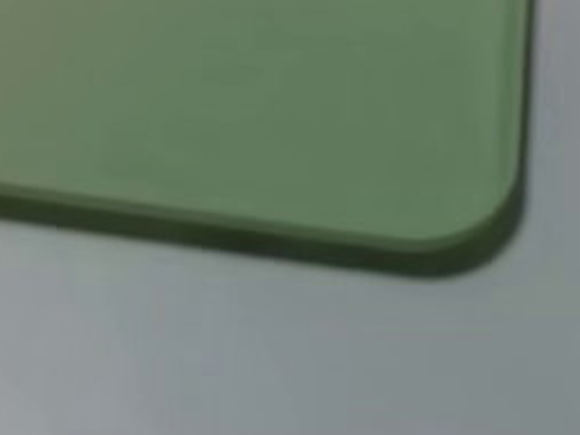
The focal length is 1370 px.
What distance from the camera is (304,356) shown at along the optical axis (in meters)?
0.390

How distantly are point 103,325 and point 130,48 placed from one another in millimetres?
99

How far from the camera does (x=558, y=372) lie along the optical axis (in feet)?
1.286

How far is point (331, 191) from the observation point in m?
0.419

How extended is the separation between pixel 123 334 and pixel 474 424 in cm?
10.2

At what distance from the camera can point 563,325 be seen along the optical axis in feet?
1.313

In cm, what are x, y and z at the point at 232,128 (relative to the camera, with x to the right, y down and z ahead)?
(-1.8, -2.8, 42.9)

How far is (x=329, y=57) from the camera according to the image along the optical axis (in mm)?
448

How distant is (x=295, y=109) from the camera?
435mm

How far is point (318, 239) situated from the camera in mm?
407

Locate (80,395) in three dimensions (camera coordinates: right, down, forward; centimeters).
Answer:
(-5.7, 4.9, 38.0)

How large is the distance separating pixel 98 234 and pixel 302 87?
0.271ft

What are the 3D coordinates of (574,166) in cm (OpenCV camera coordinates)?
(8.9, -1.6, 43.1)

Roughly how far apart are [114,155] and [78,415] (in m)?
0.086

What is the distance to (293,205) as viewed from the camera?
41.5cm

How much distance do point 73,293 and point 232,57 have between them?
0.097 m

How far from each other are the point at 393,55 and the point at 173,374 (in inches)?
5.27

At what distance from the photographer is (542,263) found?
411mm
